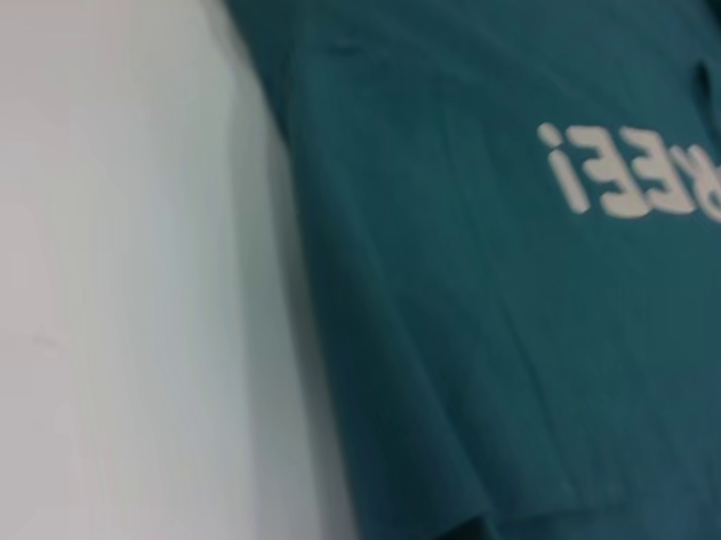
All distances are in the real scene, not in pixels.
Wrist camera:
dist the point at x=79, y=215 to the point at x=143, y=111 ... 5.0 cm
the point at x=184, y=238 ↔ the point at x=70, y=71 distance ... 7.0 cm
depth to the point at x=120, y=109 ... 23.6 cm
